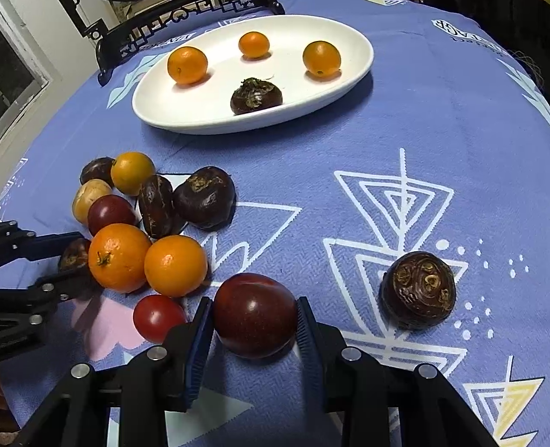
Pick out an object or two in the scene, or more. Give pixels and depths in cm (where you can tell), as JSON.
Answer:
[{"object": "lone chestnut", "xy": [418, 289], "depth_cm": 10.7}, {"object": "black ornate stand", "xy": [185, 2]}, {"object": "dark red plum", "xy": [255, 315], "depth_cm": 10.1}]

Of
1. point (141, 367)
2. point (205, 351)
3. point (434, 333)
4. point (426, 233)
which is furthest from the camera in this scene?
point (426, 233)

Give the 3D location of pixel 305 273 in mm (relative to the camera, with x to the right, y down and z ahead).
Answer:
(17, 27, 143)

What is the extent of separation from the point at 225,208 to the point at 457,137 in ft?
0.634

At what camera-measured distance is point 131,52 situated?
1.376 feet

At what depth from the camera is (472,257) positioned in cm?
12.7

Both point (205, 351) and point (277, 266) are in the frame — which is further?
point (277, 266)

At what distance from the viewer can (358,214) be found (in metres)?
0.155

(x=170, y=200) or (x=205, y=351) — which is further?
(x=170, y=200)

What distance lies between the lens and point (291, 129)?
20.2cm

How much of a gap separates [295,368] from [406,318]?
6.0 cm

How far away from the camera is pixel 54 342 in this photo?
0.462ft

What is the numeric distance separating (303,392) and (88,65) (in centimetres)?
163.4

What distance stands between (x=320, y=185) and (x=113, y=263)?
138mm

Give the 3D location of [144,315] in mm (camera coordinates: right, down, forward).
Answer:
(-69, 49, 122)

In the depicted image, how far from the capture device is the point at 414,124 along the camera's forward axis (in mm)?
184

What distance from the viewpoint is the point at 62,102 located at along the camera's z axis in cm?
91.8

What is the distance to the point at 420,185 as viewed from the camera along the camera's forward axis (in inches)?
6.16
